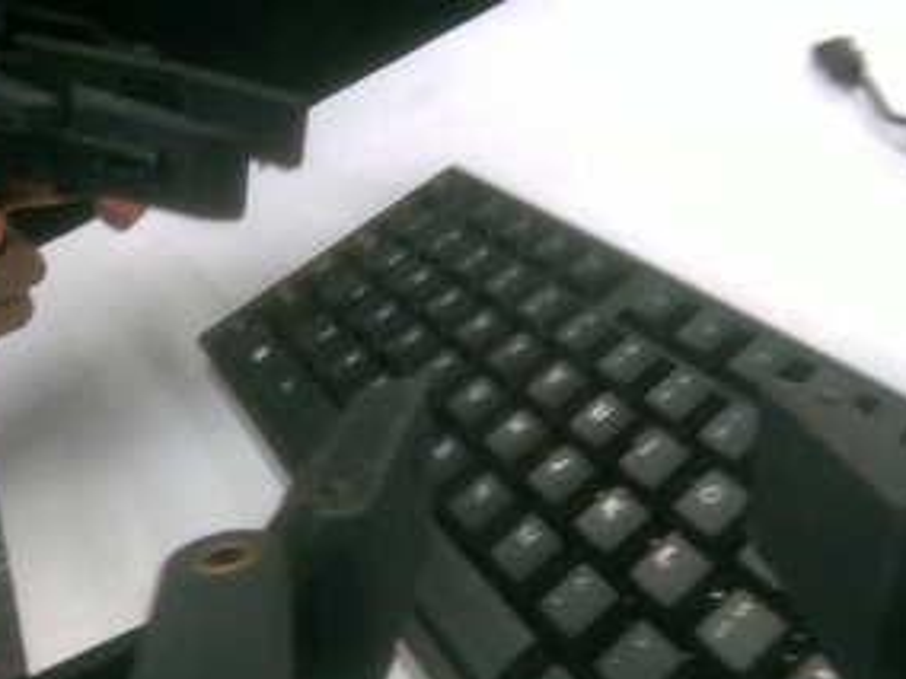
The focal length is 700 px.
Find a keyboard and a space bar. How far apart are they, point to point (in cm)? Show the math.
Keyboard: at (610, 642), depth ≈ 14.6 cm
Space bar: at (486, 635), depth ≈ 15.4 cm
Offset across the image ≈ 2.7 cm
Depth offset = 15.4 - 14.6 = 0.8 cm
Distance = √(offset across the image² + depth offset²) = √(2.7² + 0.8²) = 2.8 cm
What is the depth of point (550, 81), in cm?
37.3
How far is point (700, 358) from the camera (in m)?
0.191
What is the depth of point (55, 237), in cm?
38.6
